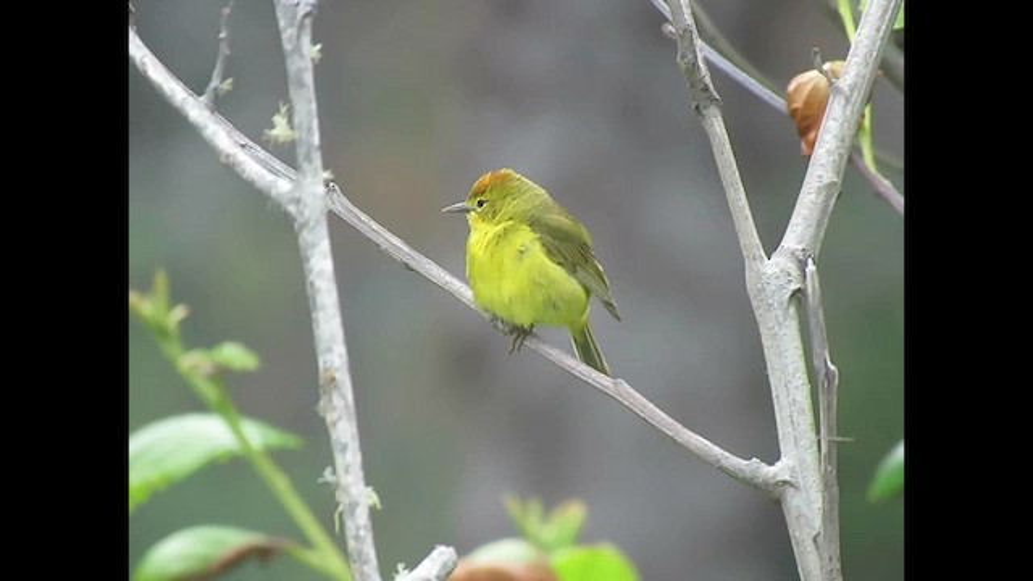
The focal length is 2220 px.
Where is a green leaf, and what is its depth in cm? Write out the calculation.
Position in the image: (189, 449)
Endpoints: (129, 465), (299, 438)
Span in pixels = sqrt((299 - 129)**2 + (465 - 438)**2) = 172 px
Physical span ~ 5.9 cm
Distance from the camera = focal length * physical span / span in pixels = 2220 * 5.9 / 172 = 76.2 cm
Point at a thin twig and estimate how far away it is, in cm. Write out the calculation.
Position in the image: (425, 267)
Endpoints: (129, 49), (773, 489)
Span in pixels = sqrt((773 - 129)**2 + (489 - 49)**2) = 780 px
Physical span ~ 26.6 cm
Distance from the camera = focal length * physical span / span in pixels = 2220 * 26.6 / 780 = 75.7 cm
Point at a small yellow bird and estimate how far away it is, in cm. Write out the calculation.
Position in the image: (531, 262)
Endpoints: (478, 179), (607, 375)
Span in pixels = sqrt((607 - 478)**2 + (375 - 179)**2) = 235 px
Physical span ~ 10.0 cm
Distance from the camera = focal length * physical span / span in pixels = 2220 * 10.0 / 235 = 94.5 cm
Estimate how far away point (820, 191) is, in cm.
75.7
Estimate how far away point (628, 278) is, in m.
1.100
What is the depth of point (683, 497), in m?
1.120
